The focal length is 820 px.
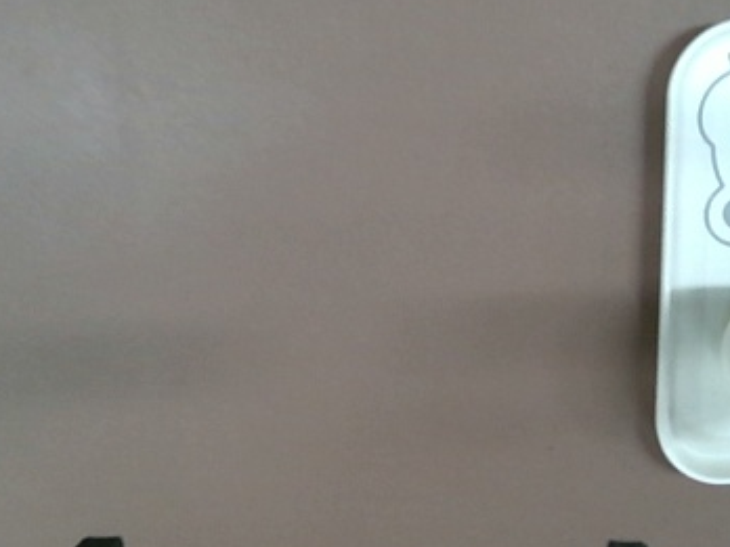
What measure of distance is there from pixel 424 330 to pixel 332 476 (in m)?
0.090

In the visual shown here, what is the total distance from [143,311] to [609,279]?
226mm

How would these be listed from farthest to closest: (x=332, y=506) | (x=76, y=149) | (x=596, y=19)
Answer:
(x=332, y=506), (x=76, y=149), (x=596, y=19)

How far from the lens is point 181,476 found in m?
0.417

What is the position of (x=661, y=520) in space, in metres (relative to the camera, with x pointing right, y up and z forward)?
(0.153, -0.127, 0.408)

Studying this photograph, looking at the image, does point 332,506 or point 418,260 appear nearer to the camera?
point 418,260

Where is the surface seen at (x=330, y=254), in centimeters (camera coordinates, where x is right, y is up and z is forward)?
(-1.6, 0.9, 39.2)

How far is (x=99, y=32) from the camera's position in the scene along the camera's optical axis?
0.378 meters

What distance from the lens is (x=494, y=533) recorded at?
414 mm

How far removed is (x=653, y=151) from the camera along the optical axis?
14.73 inches

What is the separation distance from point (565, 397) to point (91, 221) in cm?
24.5

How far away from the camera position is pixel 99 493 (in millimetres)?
422

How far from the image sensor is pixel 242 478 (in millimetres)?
416

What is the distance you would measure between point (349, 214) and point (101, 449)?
17.4cm

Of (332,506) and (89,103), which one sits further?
(332,506)

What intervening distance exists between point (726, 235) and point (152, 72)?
0.280 m

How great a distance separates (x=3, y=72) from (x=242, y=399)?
0.190 m

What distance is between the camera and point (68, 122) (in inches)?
15.24

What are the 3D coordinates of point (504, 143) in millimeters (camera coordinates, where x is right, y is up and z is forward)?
(65, 61, 377)

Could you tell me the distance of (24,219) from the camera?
15.62 inches

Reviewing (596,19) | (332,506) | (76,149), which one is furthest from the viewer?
(332,506)

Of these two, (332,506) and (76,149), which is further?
(332,506)

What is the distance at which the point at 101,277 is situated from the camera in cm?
40.0
